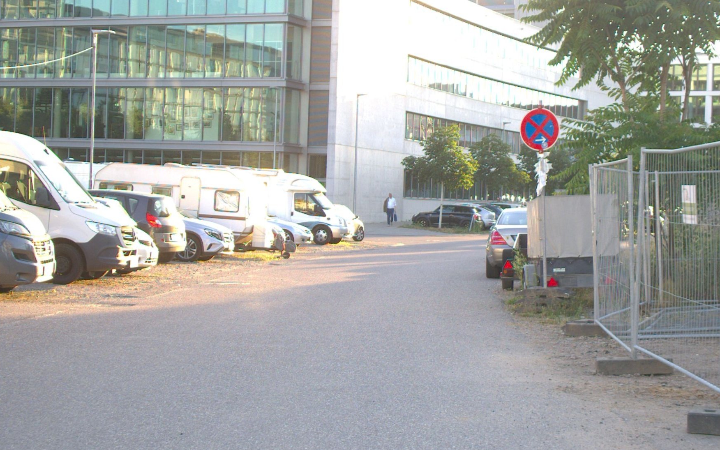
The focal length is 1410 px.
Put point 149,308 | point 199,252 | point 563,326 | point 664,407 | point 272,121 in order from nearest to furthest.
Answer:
1. point 664,407
2. point 563,326
3. point 149,308
4. point 199,252
5. point 272,121

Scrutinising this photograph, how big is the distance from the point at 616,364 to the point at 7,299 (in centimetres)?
1048

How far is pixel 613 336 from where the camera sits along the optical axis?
634 inches

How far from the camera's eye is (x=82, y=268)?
2399cm

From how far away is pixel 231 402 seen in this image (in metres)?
10.6

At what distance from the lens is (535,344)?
50.6ft

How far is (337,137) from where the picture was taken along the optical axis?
77.2 metres

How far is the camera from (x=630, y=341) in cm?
1386

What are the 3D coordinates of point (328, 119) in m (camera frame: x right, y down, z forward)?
(-1.72, -5.76, 77.41)

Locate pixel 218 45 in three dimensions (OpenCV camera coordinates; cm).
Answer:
(-781, -985, 7764)

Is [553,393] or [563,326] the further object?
[563,326]

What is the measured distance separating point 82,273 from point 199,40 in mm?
55159

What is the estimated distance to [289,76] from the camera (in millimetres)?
75848

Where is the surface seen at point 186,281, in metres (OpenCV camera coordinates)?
(-3.19, 1.04, 25.85)

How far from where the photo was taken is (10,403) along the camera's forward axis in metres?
10.3

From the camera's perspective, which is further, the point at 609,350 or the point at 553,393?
the point at 609,350

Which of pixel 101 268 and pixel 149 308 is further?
pixel 101 268

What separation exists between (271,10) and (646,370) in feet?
214

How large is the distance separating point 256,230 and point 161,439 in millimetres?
30162

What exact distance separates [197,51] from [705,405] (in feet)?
227

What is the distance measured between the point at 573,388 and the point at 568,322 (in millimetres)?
6534

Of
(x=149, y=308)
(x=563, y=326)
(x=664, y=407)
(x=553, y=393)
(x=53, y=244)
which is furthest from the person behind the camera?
(x=53, y=244)

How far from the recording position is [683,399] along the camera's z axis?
11.1 metres
